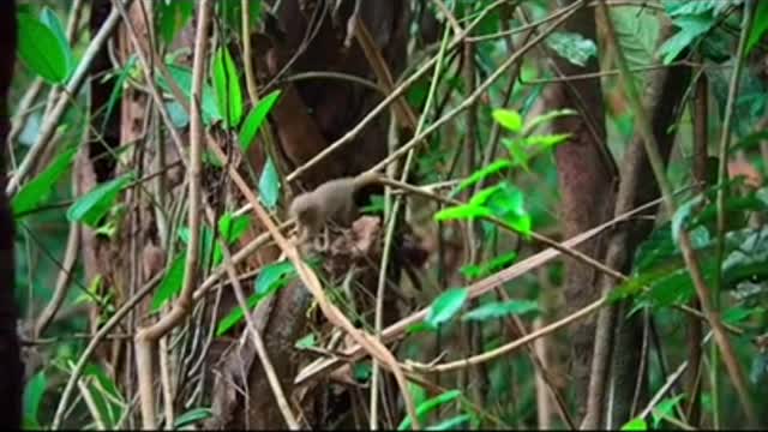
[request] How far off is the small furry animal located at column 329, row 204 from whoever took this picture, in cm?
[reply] 258.9 cm.
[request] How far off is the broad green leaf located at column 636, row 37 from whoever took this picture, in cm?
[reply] 363.9 cm.
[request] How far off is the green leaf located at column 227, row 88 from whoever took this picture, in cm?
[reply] 288.3 cm.
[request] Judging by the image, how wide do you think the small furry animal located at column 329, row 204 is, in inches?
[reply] roughly 2.3 in
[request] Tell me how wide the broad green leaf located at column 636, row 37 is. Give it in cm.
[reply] 7.3 cm
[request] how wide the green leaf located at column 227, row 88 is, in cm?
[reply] About 3.6 cm.
